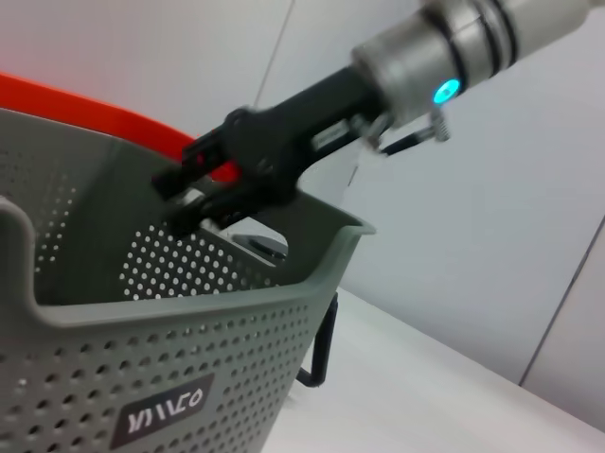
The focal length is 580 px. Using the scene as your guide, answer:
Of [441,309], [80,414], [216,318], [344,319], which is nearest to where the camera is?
[80,414]

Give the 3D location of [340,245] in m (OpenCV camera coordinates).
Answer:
(0.022, 0.011, 0.334)

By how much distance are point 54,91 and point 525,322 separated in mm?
775

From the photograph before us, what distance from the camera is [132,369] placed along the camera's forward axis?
22.2 cm

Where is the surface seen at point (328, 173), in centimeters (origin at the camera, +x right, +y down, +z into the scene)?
(4.3, -9.0, 97.2)

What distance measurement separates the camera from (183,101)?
0.58 meters

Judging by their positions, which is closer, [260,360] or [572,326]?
[260,360]

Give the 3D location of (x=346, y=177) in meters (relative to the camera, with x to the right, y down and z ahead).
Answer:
(0.078, -0.089, 1.039)

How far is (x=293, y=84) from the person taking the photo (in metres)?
0.75

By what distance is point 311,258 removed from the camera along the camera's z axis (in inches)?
16.73

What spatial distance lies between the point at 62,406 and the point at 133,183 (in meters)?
0.31

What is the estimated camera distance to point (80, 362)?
19.8 centimetres

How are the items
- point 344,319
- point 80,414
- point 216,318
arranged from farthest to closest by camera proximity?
point 344,319 > point 216,318 > point 80,414

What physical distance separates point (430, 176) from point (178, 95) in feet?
1.77

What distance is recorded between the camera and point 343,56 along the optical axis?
32.89 inches

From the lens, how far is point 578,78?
0.89m

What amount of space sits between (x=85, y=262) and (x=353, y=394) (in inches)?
11.86

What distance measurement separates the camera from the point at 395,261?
1017mm

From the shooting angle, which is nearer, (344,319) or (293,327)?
(293,327)

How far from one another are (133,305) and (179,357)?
47 millimetres

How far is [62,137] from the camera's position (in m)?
0.44

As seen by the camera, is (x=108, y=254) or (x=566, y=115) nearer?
(x=108, y=254)

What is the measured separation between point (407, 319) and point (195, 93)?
23.39 inches
